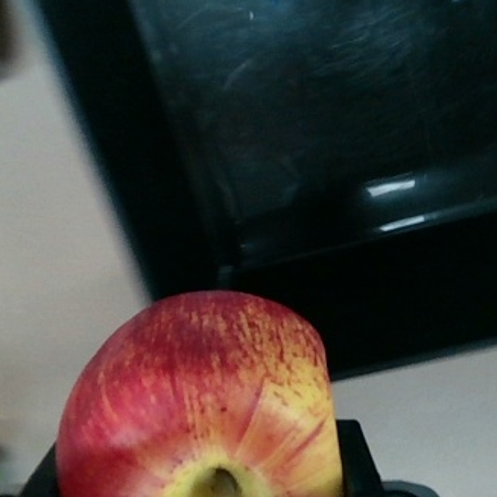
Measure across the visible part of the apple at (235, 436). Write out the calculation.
Actual span: about 6.2 cm
Edge pixels: (58, 436), (336, 436)
Apparent span = 336 - 58 = 278 px
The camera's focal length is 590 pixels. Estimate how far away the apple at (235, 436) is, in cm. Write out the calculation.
Depth = focal length * actual span / apparent span = 590 * 6.2 / 278 = 13.2 cm
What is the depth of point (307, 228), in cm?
32.0
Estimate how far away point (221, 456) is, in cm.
12.6
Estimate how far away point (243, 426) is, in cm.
12.5
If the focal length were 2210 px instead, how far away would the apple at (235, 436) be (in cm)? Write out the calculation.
Depth = focal length * actual span / apparent span = 2210 * 6.2 / 278 = 49.3 cm
